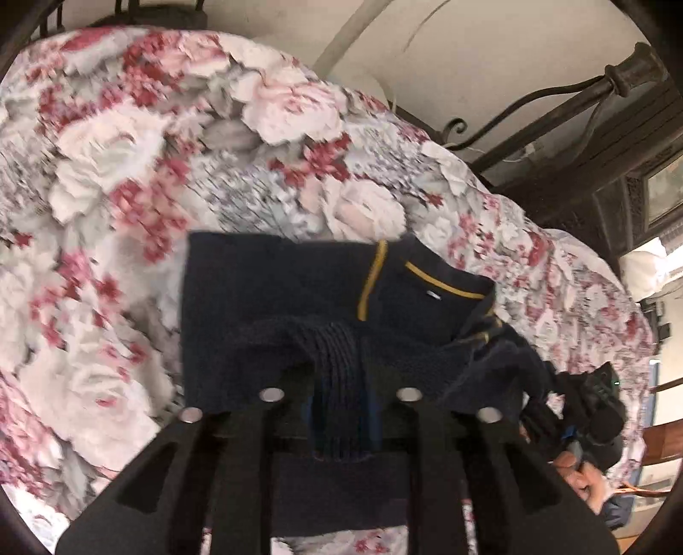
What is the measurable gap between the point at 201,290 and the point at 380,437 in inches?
4.97

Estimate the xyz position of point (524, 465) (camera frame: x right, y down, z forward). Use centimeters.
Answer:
(5.2, 5.1, 4.5)

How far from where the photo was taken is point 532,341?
319 millimetres

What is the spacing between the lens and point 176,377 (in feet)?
0.42

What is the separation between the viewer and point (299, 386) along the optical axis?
96 millimetres

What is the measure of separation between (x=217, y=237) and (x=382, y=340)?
0.14 m

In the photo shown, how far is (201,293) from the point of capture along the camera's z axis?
0.464ft

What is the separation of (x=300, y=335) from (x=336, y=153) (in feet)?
0.48

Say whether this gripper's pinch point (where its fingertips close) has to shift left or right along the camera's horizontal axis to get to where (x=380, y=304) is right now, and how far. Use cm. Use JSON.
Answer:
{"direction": "right", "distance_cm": 3.3}

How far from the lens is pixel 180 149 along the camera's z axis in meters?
0.13

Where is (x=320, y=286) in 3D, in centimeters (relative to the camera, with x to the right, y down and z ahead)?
(-1.2, 0.4, 17.9)

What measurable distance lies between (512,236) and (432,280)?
0.16 meters

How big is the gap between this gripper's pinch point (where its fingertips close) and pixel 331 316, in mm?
52

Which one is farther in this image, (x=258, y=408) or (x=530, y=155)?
(x=530, y=155)

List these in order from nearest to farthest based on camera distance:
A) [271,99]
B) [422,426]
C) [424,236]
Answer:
[422,426], [271,99], [424,236]

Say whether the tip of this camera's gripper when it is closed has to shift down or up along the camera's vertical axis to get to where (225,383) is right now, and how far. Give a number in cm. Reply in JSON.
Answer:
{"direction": "down", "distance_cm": 2.3}

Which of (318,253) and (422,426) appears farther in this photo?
(318,253)

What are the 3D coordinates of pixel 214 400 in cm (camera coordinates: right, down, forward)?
(-7.1, 6.8, 12.7)

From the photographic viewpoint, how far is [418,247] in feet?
0.67

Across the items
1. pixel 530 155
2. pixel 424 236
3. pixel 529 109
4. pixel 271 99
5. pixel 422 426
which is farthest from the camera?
pixel 530 155

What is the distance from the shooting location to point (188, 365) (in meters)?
0.13

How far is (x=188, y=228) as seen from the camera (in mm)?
144

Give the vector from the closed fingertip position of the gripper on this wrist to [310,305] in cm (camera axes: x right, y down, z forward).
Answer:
(-1.8, -1.9, 4.3)

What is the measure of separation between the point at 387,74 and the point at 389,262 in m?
0.54

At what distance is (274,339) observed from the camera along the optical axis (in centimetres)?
13.3

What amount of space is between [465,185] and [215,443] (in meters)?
0.30

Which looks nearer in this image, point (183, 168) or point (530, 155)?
point (183, 168)
